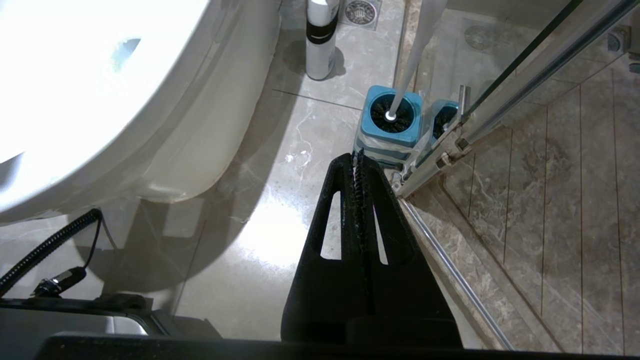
Between the holder at (x=390, y=113) and the surface at (x=605, y=58), which is at greater depth?
the surface at (x=605, y=58)
Depth comparison between the surface at (x=69, y=145) and the surface at (x=265, y=131): which is farther?
the surface at (x=265, y=131)
Which of these is closer to the viewer: the surface at (x=408, y=155) or the surface at (x=568, y=86)?
the surface at (x=408, y=155)
Report the point-to-point distance between the surface at (x=71, y=148) and the holder at (x=390, y=113).
approx. 45.7 centimeters
Who's farther from the camera here, the surface at (x=312, y=168) or the surface at (x=71, y=148)?
the surface at (x=312, y=168)
What is the true 3D distance from the surface at (x=312, y=168) to the surface at (x=408, y=155)?
approx. 21.7 centimeters
